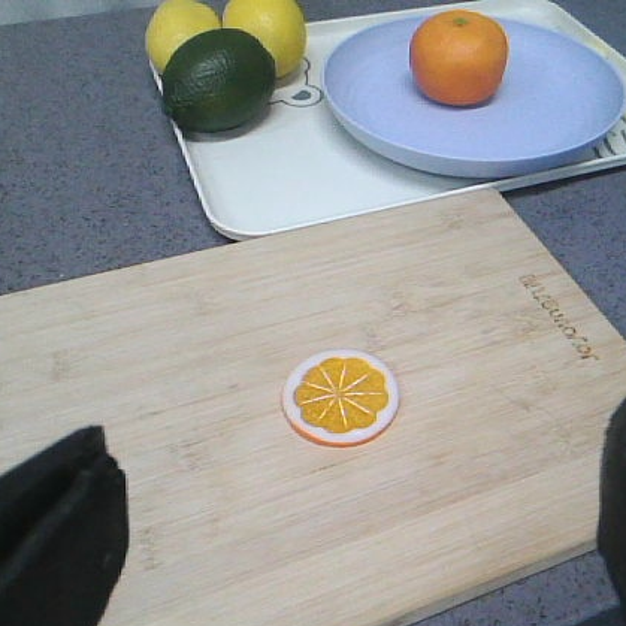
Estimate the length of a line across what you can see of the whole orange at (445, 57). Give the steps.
Physical size ~ 7.1 cm
Edge pixels: (410, 57), (507, 57)
Size in pixels = 507 - 410 = 97 px
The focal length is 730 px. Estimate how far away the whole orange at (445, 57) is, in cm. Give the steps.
Distance from the camera = focal length * physical size / size in pixels = 730 * 7.1 / 97 = 53.4 cm
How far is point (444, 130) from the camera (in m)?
0.55
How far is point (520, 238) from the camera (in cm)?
44.8
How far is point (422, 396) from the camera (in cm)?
36.1
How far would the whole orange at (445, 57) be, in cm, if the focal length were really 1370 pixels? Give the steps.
Distance from the camera = focal length * physical size / size in pixels = 1370 * 7.1 / 97 = 100.3 cm
